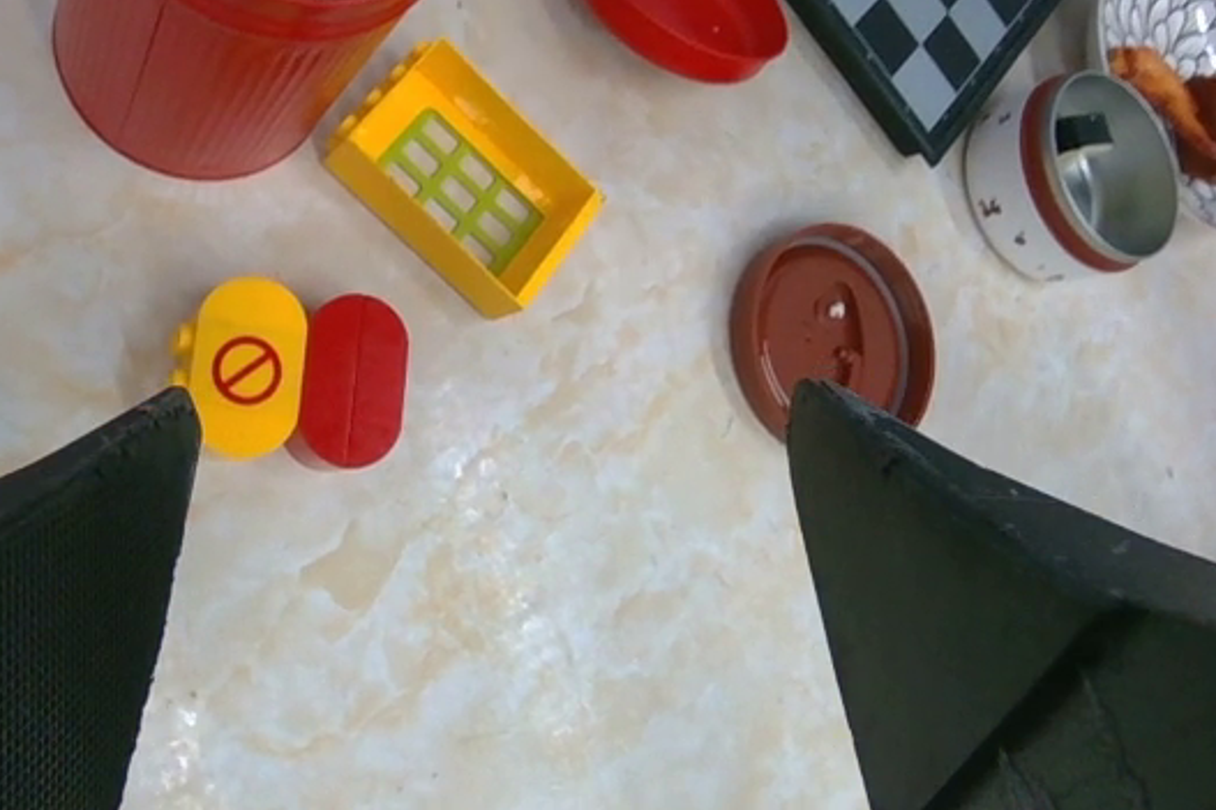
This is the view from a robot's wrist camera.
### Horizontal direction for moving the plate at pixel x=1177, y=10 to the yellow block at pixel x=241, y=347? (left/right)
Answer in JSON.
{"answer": "left"}

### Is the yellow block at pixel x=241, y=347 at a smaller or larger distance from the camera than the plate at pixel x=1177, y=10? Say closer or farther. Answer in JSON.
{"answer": "closer"}

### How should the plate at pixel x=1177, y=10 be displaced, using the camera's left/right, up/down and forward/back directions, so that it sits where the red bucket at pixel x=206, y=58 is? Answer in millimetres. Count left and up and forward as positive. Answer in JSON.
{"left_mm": 550, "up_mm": -123, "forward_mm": -401}

